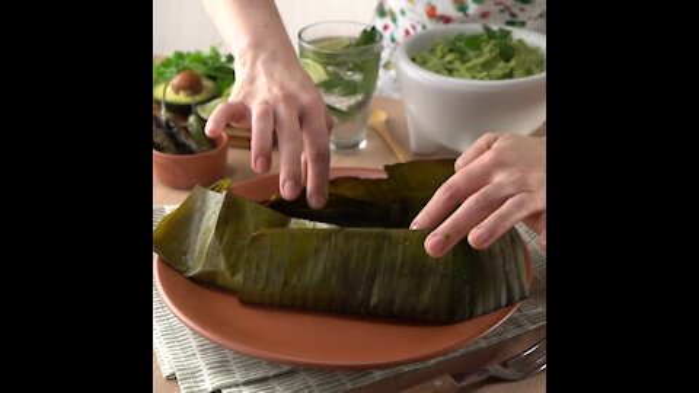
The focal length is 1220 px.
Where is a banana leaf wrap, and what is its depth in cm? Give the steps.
Pixel: (342, 251)
Edges: (153, 233), (526, 271)
Apparent size = sqrt((526 - 153)^2 + (271 - 233)^2) = 375 px
Actual size ≈ 29.4 cm
Depth = focal length * actual size / apparent size = 1220 * 29.4 / 375 = 95.6 cm
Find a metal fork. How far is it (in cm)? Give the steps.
Pixel: (510, 367)
Edges: (457, 383), (545, 355)
Apparent size = sqrt((545 - 457)^2 + (383 - 355)^2) = 92 px
Actual size ≈ 7.1 cm
Depth = focal length * actual size / apparent size = 1220 * 7.1 / 92 = 94.2 cm
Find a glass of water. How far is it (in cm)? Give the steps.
Pixel: (342, 74)
Edges: (335, 22), (354, 150)
Apparent size = sqrt((354 - 335)^2 + (150 - 22)^2) = 129 px
Actual size ≈ 13.1 cm
Depth = focal length * actual size / apparent size = 1220 * 13.1 / 129 = 123.9 cm
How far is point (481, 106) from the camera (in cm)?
118.4
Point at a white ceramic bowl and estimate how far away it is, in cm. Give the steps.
Pixel: (465, 98)
Edges: (401, 93), (545, 99)
Apparent size = sqrt((545 - 401)^2 + (99 - 93)^2) = 144 px
Actual size ≈ 14.1 cm
Depth = focal length * actual size / apparent size = 1220 * 14.1 / 144 = 119.5 cm
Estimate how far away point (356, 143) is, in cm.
125.2
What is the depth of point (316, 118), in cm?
106.0
